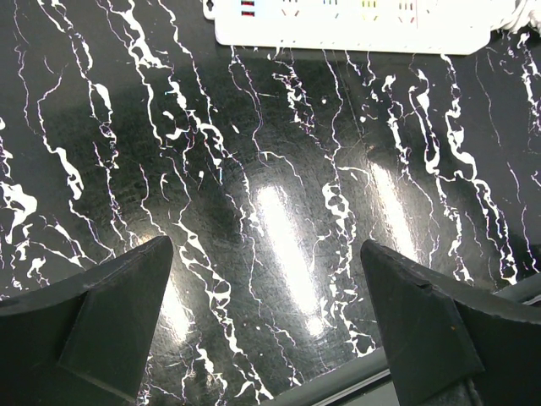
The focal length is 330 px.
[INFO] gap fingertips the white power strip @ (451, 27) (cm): 35.1
